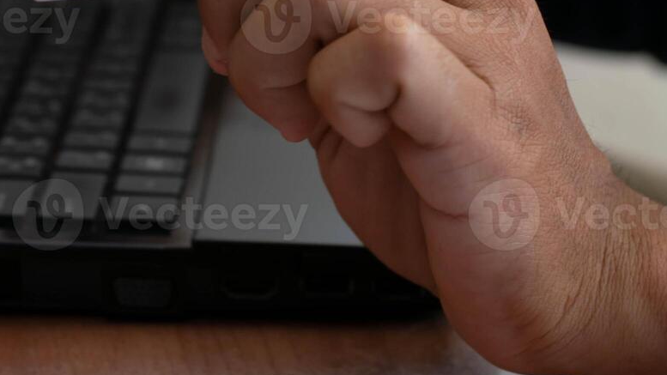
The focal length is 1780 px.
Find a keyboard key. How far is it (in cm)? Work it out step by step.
Pixel: (172, 94)
Edge pixels: (157, 132), (188, 54)
Apparent span = √((188 - 157)² + (132 - 54)²) = 84 px
Real span ≈ 2.9 cm
Distance = focal length × real span / apparent span = 1780 × 2.9 / 84 = 61.5 cm
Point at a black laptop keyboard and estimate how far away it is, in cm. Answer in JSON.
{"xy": [19, 108], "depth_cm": 60.3}
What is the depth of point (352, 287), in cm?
52.9
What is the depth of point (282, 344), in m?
0.525
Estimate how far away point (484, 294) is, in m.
0.490
